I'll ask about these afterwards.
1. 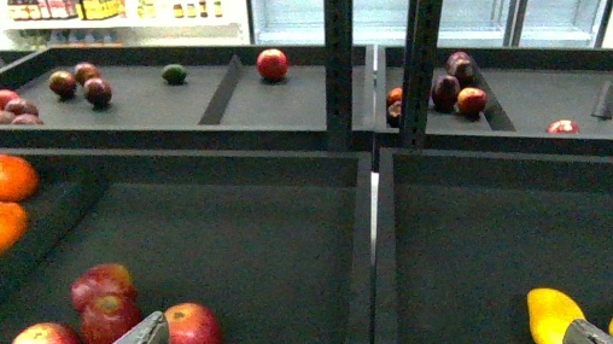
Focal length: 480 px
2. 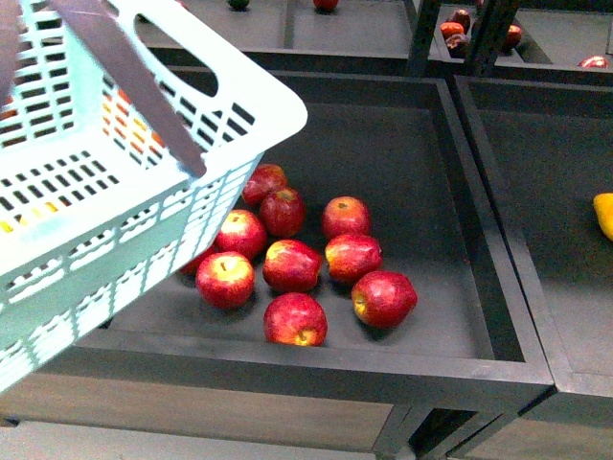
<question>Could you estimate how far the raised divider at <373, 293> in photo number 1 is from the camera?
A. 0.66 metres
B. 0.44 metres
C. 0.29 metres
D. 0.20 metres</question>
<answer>A. 0.66 metres</answer>
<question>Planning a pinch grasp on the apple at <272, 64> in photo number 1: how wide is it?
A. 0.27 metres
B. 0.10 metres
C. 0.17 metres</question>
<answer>B. 0.10 metres</answer>
